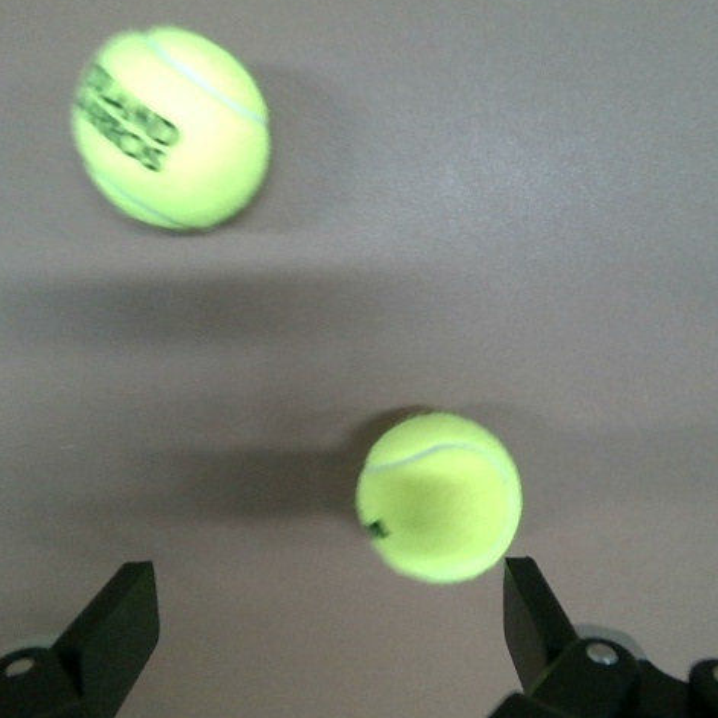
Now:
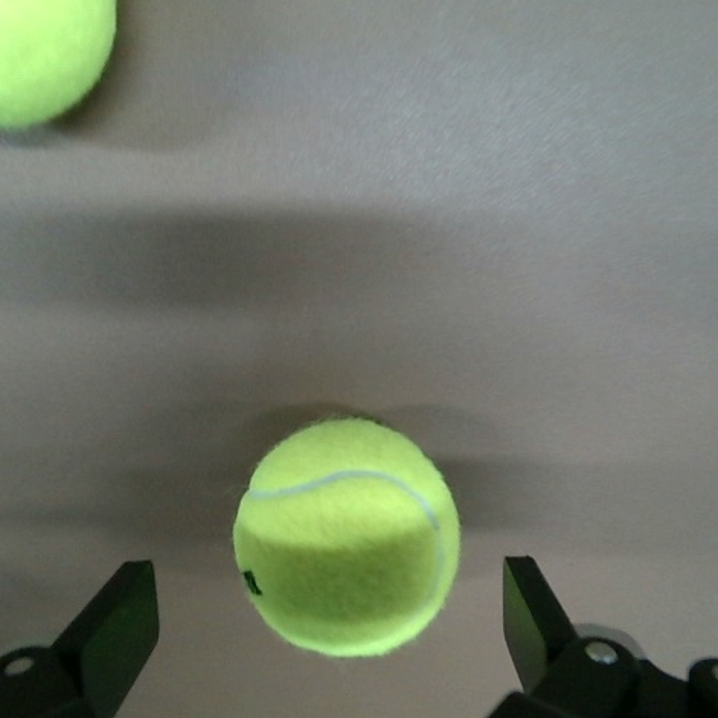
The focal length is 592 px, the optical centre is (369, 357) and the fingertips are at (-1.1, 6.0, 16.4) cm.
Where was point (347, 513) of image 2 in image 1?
[445, 474]
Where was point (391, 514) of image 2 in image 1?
[475, 473]
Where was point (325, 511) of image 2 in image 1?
[430, 473]
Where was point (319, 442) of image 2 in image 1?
[419, 427]
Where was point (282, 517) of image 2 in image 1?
[400, 479]
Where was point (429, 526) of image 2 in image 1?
[501, 481]
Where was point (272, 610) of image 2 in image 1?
[392, 549]
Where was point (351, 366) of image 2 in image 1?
[430, 375]
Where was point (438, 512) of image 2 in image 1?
[505, 473]
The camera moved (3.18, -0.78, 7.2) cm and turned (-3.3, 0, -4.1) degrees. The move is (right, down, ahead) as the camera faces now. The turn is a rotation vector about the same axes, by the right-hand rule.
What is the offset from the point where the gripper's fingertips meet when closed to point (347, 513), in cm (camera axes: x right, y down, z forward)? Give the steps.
Same point in image 1: (445, 474)
Lens distortion: small
With the camera's turn undone = (445, 474) rotated by (3.3, 0, 4.1) degrees = (437, 444)
Shift in x = 437 - 347 = 90 px
Pixels from centre = 437 - 369 = 68 px
Depth = (focal length * move right - pixels from centre * move ahead) / shift = (592 * 3.18 - 68 * 7.2) / 90 = (1882.56 - 489.6) / 90 = 1392.96 / 90 = 15.5 cm
Right of the camera = (x - centre x) * depth / focal length = (347 - 369) * 15.5 / 592 = -0.6 cm
Down from the camera = (y - centre y) * depth / focal length = (513 - 357) * 15.5 / 592 = 4.1 cm
From the fingertips = (right, down, depth) - fingertips = (-0.6, 4.1, 15.5) - (-1.1, 6.0, 16.4) = (0.5, -1.9, -0.9) cm
Between the fingers? no
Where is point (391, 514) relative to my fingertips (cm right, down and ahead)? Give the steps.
Same point in image 1: (475, 473)
Lens distortion: small
With the camera's turn undone = (475, 473) rotated by (3.3, 0, 4.1) degrees = (467, 445)
Shift in x = 467 - 391 = 76 px
Pixels from centre = 467 - 369 = 98 px
Depth = (focal length * move right - pixels from centre * move ahead) / shift = (592 * 3.18 - 98 * 7.2) / 76 = (1882.56 - 705.6) / 76 = 1176.96 / 76 = 15.5 cm
Right of the camera = (x - centre x) * depth / focal length = (391 - 369) * 15.5 / 592 = 0.6 cm
Down from the camera = (y - centre y) * depth / focal length = (514 - 357) * 15.5 / 592 = 4.1 cm
From the fingertips = (right, down, depth) - fingertips = (0.6, 4.1, 15.5) - (-1.1, 6.0, 16.4) = (1.7, -1.9, -0.9) cm
Between the fingers? no
